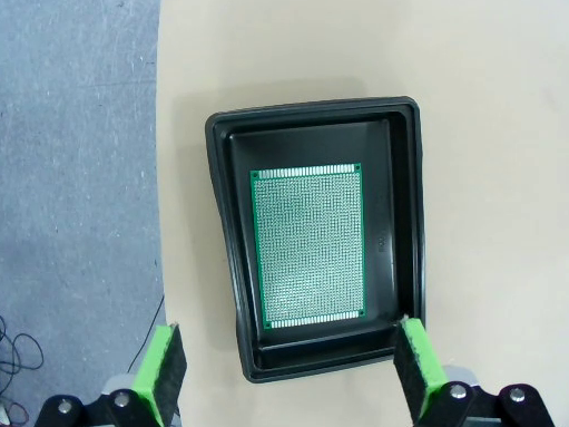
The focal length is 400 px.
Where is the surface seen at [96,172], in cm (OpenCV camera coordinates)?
(-54.4, -11.7, 107.0)

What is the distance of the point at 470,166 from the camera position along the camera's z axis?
297 mm

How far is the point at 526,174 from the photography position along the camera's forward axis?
1.004 ft

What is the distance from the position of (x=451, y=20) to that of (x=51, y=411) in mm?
340

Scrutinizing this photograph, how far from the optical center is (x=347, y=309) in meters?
0.301

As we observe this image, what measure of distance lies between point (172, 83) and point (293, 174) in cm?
10.5

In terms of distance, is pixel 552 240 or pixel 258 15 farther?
pixel 552 240

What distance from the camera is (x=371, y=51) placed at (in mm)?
271

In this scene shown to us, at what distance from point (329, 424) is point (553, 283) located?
25.7cm

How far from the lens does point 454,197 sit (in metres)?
0.300

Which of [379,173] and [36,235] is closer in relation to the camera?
[379,173]

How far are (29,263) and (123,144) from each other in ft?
1.645

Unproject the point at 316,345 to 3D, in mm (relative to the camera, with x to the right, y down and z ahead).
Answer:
(25, 101, 298)

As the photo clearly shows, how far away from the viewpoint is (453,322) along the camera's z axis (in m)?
0.321

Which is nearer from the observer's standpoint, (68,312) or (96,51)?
(96,51)

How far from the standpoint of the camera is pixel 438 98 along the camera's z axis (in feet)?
0.930

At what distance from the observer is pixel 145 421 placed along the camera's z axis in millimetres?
91
